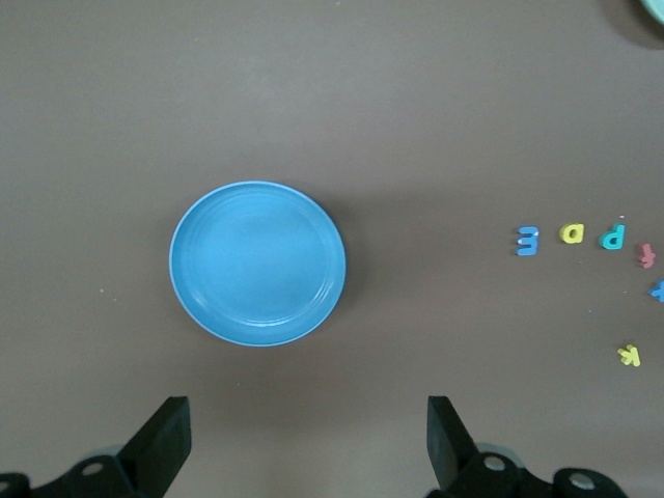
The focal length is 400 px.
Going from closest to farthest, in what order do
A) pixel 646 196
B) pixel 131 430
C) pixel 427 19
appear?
pixel 427 19 → pixel 646 196 → pixel 131 430

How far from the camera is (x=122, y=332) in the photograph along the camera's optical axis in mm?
490

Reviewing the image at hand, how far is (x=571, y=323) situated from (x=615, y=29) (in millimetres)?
350

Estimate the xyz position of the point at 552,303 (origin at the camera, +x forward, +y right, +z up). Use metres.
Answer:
(0.521, 0.283, -0.065)

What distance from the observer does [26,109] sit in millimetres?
415

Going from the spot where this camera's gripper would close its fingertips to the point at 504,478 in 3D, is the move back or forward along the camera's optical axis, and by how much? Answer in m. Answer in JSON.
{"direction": "back", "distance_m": 0.066}

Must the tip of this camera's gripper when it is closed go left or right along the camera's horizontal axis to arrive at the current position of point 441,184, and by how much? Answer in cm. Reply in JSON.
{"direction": "right", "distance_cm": 13.4}

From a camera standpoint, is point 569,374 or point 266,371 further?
point 569,374

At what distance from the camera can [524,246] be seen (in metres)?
0.496

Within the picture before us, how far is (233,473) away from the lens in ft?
1.833

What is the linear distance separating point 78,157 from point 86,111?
5.0cm

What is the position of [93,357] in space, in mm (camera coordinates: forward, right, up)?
(496, -301, -129)

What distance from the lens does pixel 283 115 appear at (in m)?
0.435

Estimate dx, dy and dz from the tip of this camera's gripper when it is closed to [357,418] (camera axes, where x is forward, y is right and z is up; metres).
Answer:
(0.384, 0.041, -0.163)

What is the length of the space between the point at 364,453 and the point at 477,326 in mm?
241

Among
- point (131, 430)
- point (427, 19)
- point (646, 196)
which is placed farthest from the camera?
point (131, 430)

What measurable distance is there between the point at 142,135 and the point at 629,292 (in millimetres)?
628

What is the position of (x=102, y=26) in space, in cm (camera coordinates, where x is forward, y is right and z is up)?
(39.9, -23.3, 22.8)

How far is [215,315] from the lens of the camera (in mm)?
478

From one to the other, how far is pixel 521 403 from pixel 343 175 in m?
0.403

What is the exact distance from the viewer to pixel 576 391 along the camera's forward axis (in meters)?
0.562

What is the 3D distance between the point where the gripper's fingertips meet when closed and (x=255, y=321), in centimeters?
33.6

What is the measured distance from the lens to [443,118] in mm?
448

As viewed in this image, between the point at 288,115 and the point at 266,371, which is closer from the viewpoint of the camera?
the point at 288,115

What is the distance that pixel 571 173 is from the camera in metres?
0.475

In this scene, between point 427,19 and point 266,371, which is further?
point 266,371

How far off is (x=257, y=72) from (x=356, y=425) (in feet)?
1.512
